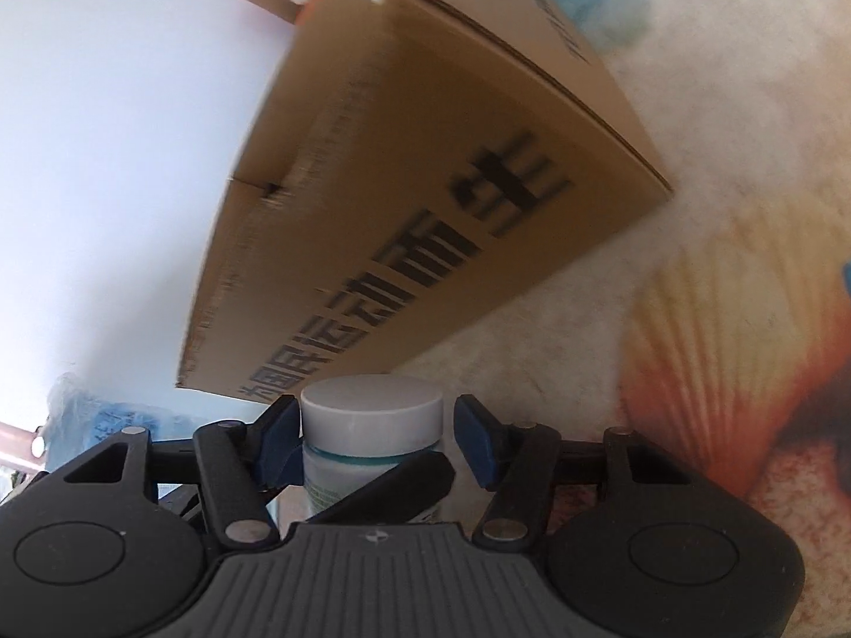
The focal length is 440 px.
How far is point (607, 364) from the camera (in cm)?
13.0
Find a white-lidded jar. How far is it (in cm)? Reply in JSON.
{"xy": [362, 425], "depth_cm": 12.0}
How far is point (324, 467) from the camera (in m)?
0.13
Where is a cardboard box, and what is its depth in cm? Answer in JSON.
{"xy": [440, 146], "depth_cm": 10.3}
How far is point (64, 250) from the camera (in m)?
0.77
